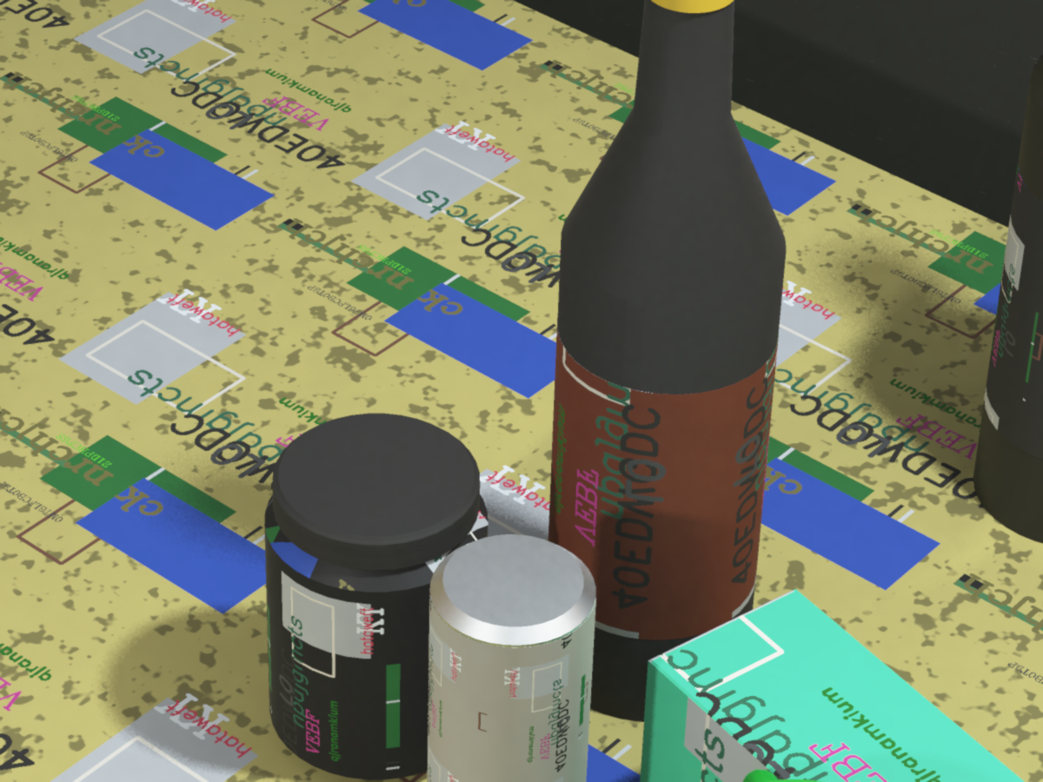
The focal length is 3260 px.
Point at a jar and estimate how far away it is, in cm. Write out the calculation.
Location: (361, 586)
Edge pixels: (327, 771), (397, 415)
Size in the image = sqrt((397 - 327)^2 + (771 - 415)^2) = 363 px
Physical size: about 12.8 cm
Distance = focal length * physical size / size in the image = 3260 * 12.8 / 363 = 115.0 cm
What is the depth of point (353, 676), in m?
1.117
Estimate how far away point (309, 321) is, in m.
1.370
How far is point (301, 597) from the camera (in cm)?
110.6
